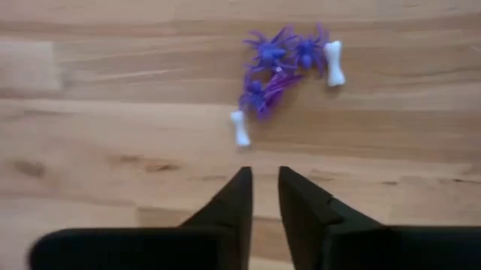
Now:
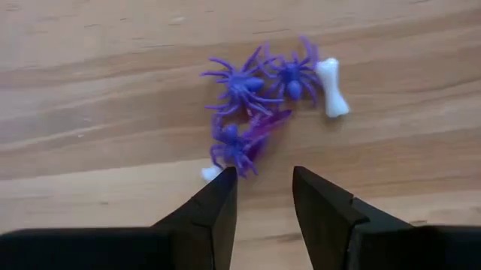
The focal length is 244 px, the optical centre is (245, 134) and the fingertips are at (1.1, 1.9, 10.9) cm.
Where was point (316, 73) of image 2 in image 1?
[324, 50]
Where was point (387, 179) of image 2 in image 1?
[369, 143]
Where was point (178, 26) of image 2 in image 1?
[231, 5]
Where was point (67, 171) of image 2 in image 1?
[136, 101]
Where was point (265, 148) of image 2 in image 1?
[279, 102]
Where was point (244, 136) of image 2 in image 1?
[265, 90]
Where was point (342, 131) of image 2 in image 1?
[338, 98]
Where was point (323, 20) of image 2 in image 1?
[335, 12]
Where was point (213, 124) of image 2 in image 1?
[244, 79]
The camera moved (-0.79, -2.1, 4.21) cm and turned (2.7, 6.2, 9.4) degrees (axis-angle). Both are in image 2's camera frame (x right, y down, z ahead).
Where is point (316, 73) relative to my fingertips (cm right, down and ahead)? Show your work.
In image 1: (324, 50)
Lens distortion: small
With the camera's turn undone = (324, 50) rotated by (-2.7, -6.2, -9.4) degrees = (282, 55)
Disparity in x = 282 - 316 = -34 px
Pixels from centre = 282 - 245 = 37 px
Depth = (focal length × move right - pixels from centre × move ahead) / disparity = (244 × (-0.79) - 37 × 4.21) / (-34) = (-192.76 - 155.77) / (-34) = -348.53 / (-34) = 10.3 cm
Right of the camera = (x - centre x) × depth / focal length = (316 - 245) × 10.3 / 244 = 3.0 cm
Down from the camera = (y - centre y) × depth / focal length = (73 - 134) × 10.3 / 244 = -2.6 cm
Offset = (right, down, depth) - fingertips = (3.0, -2.6, 10.3) - (1.1, 1.9, 10.9) = (1.9, -4.5, -0.6) cm
Between the fingers? no
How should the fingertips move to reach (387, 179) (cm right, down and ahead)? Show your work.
In image 1: (369, 143)
Lens distortion: small
With the camera's turn undone = (369, 143) rotated by (-2.7, -6.2, -9.4) degrees = (338, 136)
Disparity in x = 338 - 387 = -49 px
Pixels from centre = 338 - 245 = 93 px
Depth = (focal length × move right - pixels from centre × move ahead) / disparity = (244 × (-0.79) - 93 × 4.21) / (-49) = (-192.76 - 391.53) / (-49) = -584.29 / (-49) = 11.9 cm
Right of the camera = (x - centre x) × depth / focal length = (387 - 245) × 11.9 / 244 = 6.9 cm
Down from the camera = (y - centre y) × depth / focal length = (179 - 134) × 11.9 / 244 = 2.2 cm
Offset = (right, down, depth) - fingertips = (6.9, 2.2, 11.9) - (1.1, 1.9, 10.9) = (5.8, 0.3, 1.0) cm
Between the fingers? no
